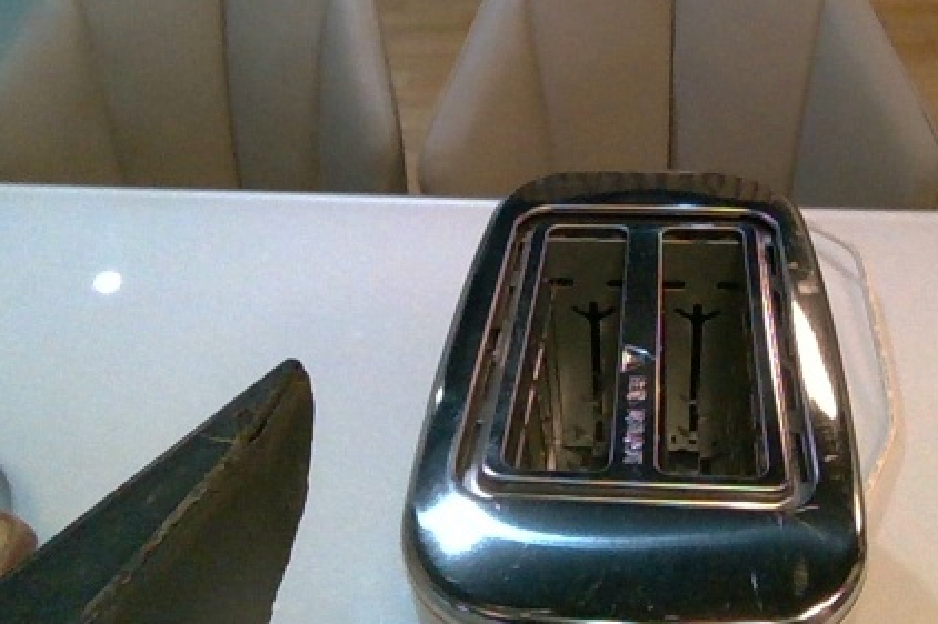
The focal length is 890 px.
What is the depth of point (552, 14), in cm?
88.9
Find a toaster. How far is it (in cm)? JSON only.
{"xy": [634, 542], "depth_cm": 27.5}
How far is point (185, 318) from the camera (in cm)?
66.4
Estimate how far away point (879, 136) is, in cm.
84.5
